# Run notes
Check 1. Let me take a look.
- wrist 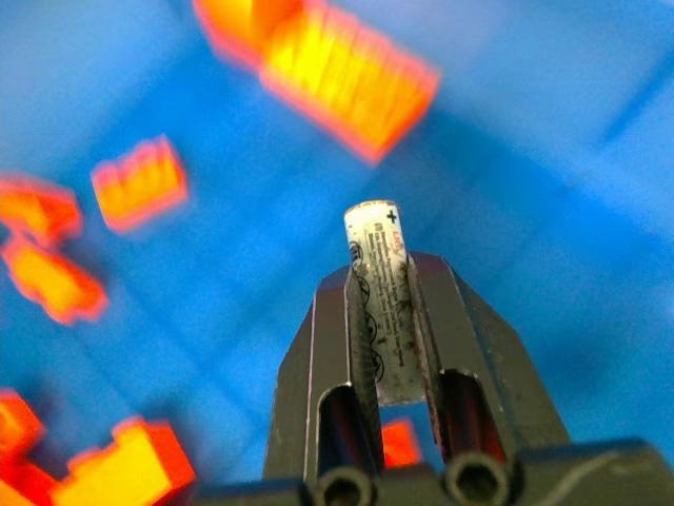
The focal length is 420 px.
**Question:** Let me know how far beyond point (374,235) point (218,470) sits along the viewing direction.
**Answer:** Approximately 0.036 m.

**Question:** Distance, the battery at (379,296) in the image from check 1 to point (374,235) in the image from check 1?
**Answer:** Approximately 0.015 m.

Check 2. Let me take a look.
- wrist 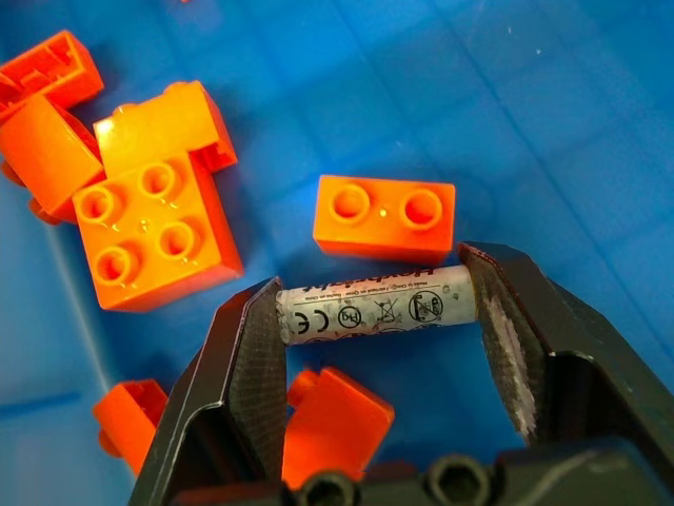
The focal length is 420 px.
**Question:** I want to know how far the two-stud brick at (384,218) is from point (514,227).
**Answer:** Approximately 0.038 m.

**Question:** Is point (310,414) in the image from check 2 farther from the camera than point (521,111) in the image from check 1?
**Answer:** Nope.

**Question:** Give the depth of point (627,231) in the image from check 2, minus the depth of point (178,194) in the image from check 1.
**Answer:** -0.060 m.

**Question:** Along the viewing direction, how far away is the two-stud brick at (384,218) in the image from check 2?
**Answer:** Approximately 0.095 m.

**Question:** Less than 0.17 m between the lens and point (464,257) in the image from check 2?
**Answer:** Yep.

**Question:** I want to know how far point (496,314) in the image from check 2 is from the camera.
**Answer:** Approximately 0.082 m.

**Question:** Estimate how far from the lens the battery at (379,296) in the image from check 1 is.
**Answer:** Approximately 0.097 m.

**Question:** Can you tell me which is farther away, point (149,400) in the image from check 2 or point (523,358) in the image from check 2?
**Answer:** Point (149,400) in the image from check 2.

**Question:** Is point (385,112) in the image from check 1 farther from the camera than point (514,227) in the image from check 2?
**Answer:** Yep.

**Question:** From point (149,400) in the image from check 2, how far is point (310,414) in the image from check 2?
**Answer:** Approximately 0.040 m.

